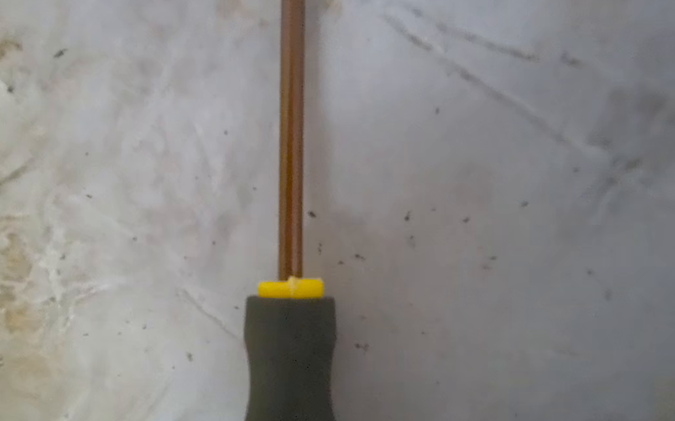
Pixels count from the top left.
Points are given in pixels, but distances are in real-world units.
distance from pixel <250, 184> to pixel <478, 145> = 4.8 cm
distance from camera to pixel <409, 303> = 9.4 cm
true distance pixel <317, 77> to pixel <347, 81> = 0.7 cm
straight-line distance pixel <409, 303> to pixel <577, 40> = 5.6 cm
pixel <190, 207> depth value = 10.1 cm
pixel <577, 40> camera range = 9.4 cm
